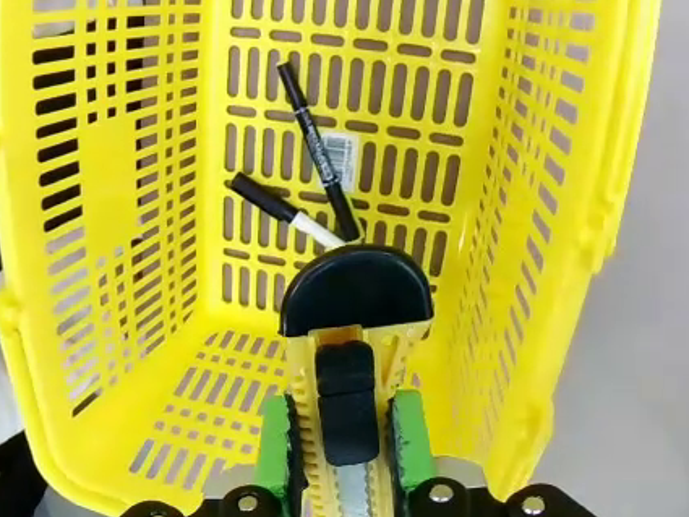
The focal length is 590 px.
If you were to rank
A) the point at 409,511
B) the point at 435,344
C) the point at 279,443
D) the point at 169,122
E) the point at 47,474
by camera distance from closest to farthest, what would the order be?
1. the point at 409,511
2. the point at 279,443
3. the point at 47,474
4. the point at 169,122
5. the point at 435,344

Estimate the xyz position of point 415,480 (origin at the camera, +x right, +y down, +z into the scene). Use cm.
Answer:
(1.5, 4.5, 11.2)

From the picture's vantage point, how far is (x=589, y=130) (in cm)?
18.2

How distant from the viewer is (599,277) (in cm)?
39.0

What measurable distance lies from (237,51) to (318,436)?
11.77 inches

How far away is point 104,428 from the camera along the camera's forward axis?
1.083ft

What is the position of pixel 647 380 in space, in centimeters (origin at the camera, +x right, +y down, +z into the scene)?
(24.0, 9.6, 41.6)

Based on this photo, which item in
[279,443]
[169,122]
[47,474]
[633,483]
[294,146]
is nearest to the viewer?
[279,443]

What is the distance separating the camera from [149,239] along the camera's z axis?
1.173 feet

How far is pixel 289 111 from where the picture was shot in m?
0.380

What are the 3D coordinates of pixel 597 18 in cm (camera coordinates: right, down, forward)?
(8.7, -8.1, 17.5)

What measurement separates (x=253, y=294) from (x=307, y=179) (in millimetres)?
102

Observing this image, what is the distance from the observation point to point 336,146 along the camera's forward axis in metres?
0.382

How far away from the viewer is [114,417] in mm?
339

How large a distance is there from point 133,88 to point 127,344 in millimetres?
159

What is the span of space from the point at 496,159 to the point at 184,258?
225 millimetres

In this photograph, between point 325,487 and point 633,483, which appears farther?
point 633,483

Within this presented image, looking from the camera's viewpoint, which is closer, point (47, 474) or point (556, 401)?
point (47, 474)

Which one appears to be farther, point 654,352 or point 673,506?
point 673,506

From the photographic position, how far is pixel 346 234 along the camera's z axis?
39.9 cm

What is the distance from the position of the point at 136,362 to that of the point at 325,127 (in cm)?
20.0

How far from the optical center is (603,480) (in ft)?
1.520

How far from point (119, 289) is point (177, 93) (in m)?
0.126
